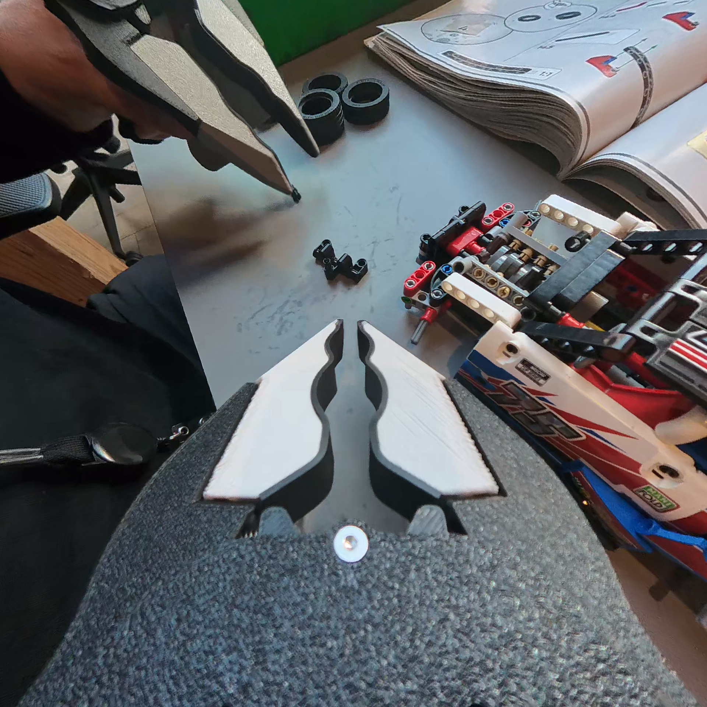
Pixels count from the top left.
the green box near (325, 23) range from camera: 31 cm
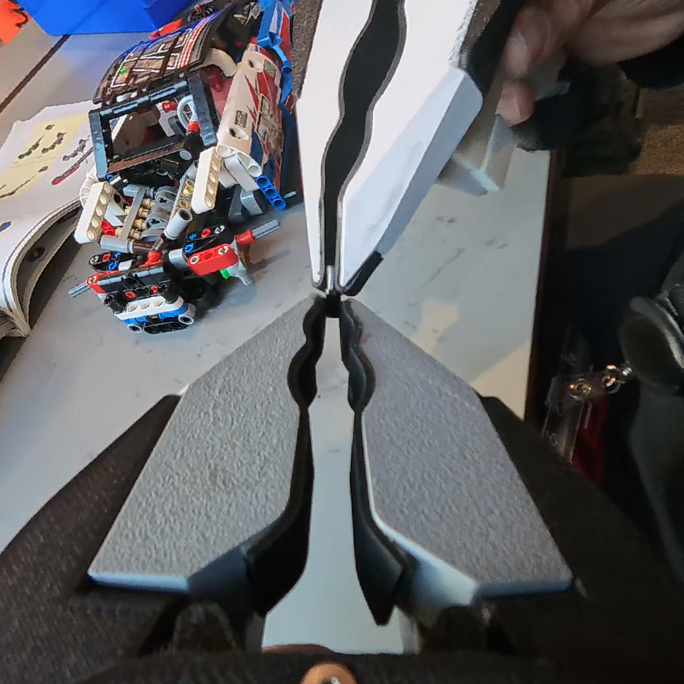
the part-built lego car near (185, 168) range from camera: 26 cm
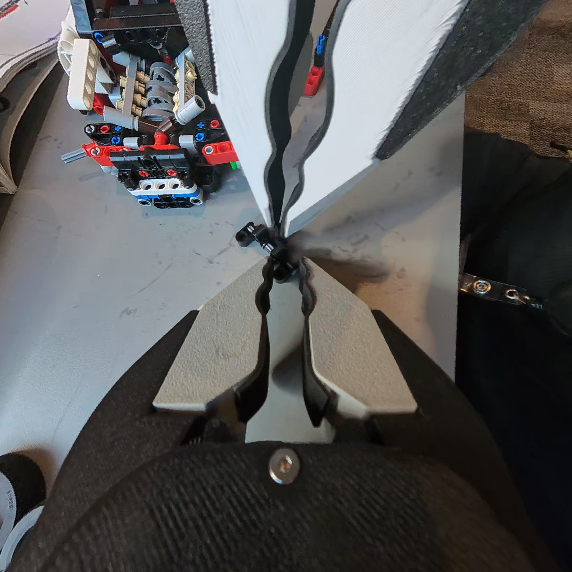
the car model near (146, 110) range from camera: 14 cm
